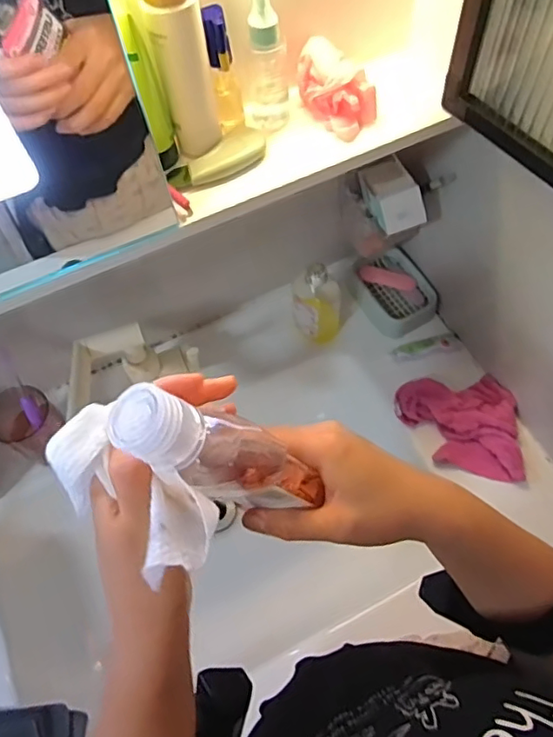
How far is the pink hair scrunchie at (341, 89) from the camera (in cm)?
48.1
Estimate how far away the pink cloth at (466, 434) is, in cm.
69.5
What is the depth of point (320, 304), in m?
0.709
